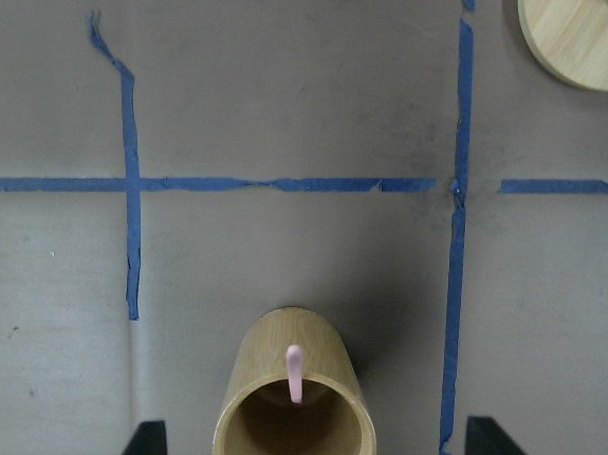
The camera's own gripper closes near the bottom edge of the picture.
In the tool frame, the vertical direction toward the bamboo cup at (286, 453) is down.
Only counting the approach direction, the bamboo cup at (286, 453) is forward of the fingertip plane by 0.142 meters.
